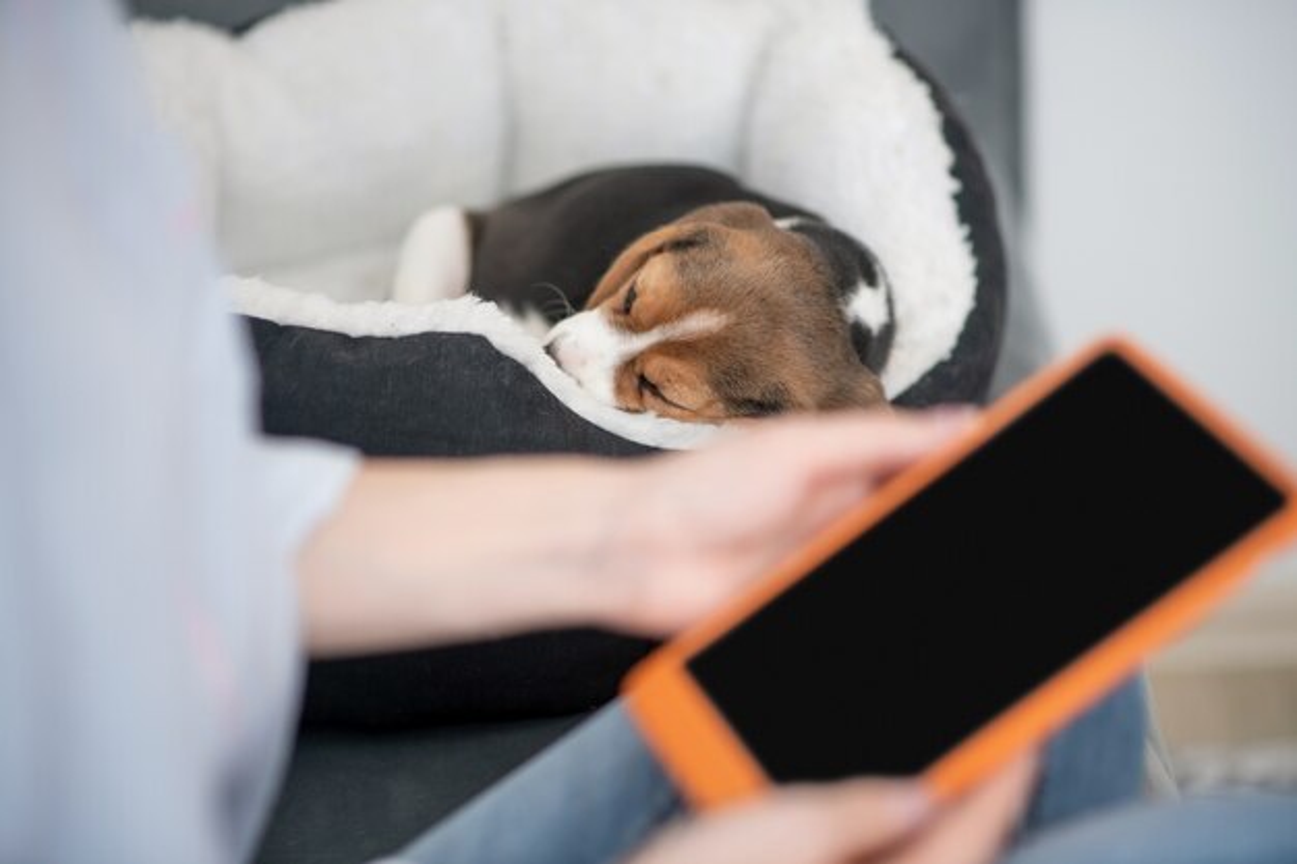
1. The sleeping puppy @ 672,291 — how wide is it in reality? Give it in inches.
about 4.5 inches
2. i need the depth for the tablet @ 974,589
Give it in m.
about 0.566 metres
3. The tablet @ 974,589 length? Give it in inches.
about 7.4 inches
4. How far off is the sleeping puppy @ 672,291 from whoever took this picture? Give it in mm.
about 920 millimetres
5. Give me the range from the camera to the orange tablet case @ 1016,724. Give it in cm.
about 53.3 centimetres
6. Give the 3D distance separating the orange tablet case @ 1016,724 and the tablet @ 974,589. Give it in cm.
about 4.8 centimetres
